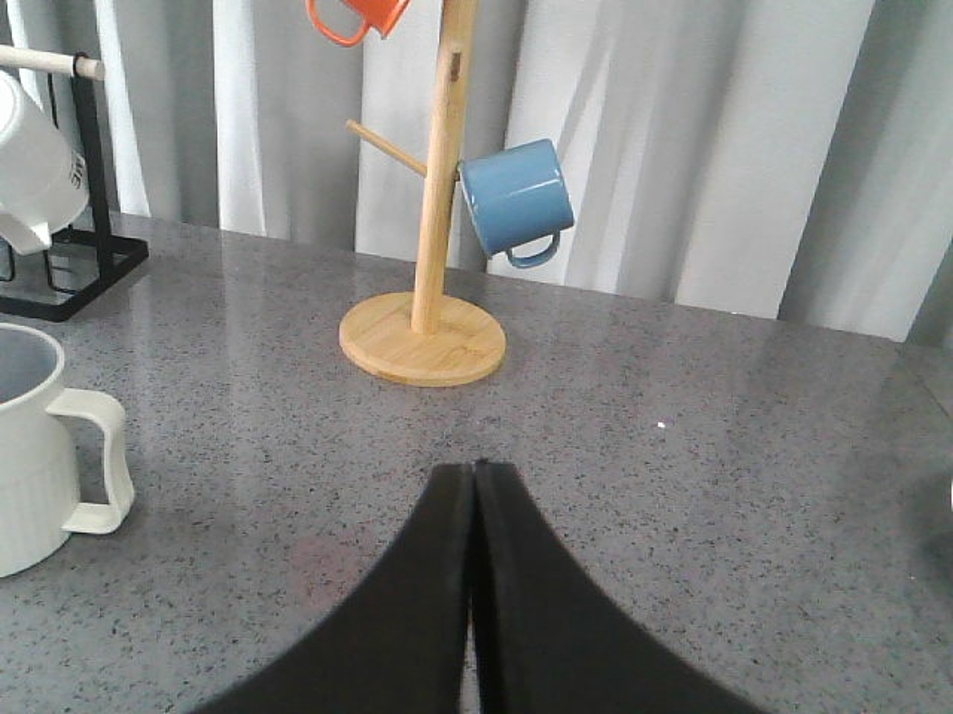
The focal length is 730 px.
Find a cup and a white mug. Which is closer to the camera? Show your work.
Cup: at (514, 186), depth ≈ 49.3 cm
White mug: at (40, 509), depth ≈ 34.1 cm
Compare the depths: 34.1 < 49.3
Closer to the camera: white mug
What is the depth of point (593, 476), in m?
0.461
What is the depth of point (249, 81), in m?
0.647
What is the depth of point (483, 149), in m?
0.678
